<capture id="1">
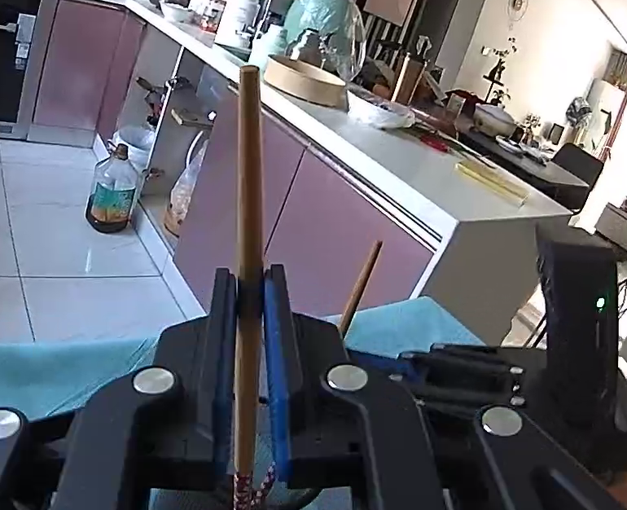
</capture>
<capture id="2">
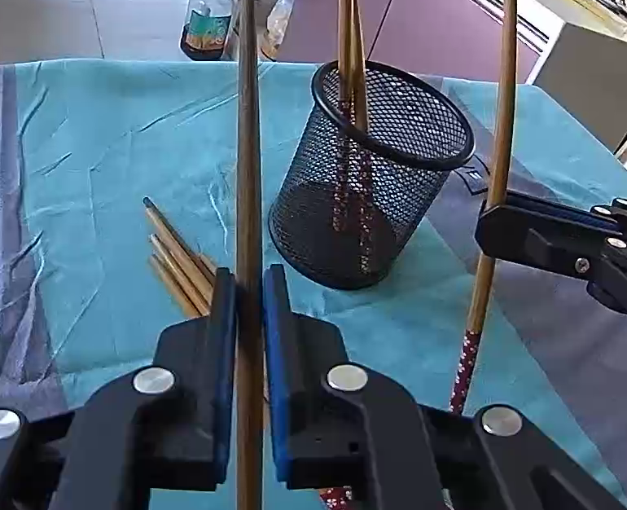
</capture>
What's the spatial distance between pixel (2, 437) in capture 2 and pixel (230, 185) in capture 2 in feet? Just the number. 0.8
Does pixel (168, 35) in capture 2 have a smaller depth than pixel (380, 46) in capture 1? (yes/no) yes
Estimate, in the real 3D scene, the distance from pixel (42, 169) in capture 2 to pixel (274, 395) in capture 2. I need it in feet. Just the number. 0.8
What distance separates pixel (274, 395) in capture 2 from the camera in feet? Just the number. 0.3
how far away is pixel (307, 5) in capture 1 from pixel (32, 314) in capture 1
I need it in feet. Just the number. 4.5
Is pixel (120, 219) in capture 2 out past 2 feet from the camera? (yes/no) no
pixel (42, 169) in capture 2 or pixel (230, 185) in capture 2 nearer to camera pixel (42, 169) in capture 2
